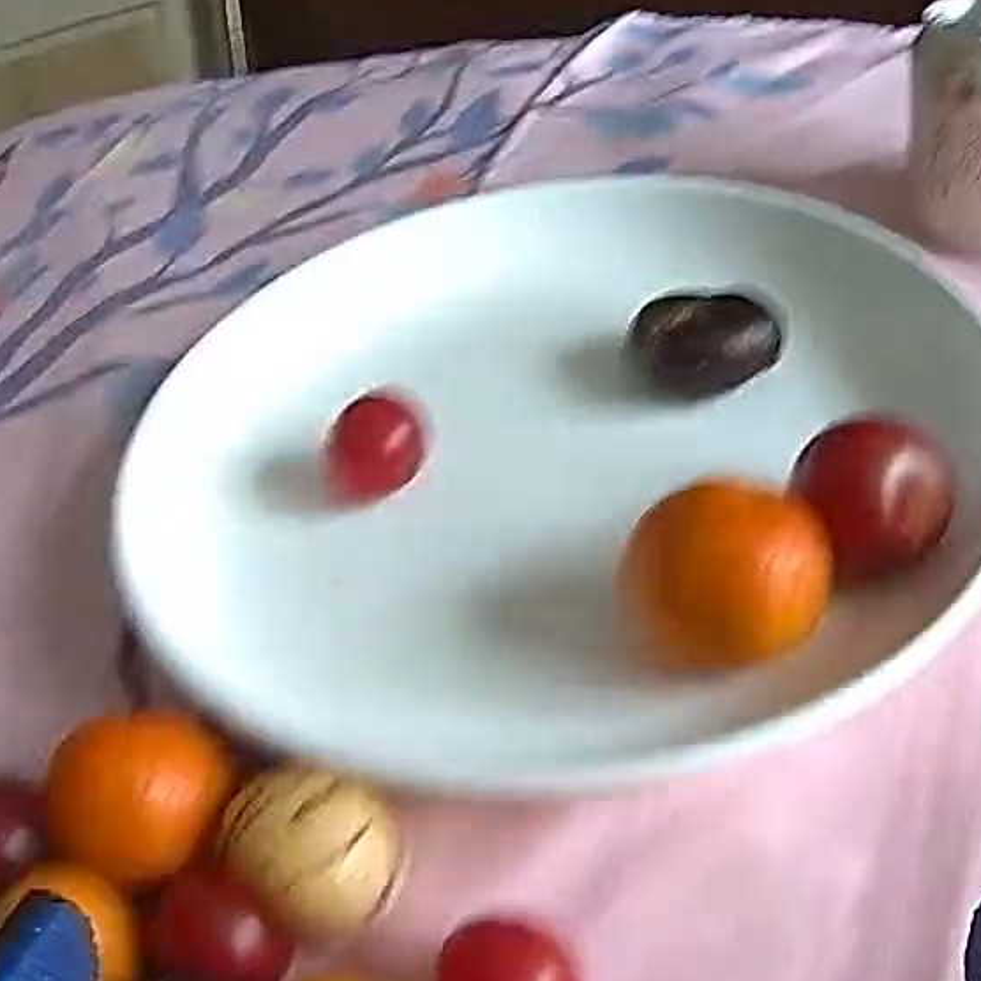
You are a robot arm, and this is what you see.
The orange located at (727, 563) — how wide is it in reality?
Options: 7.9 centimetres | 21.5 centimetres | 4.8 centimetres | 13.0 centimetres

4.8 centimetres

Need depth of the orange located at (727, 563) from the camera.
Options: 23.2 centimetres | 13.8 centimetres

23.2 centimetres

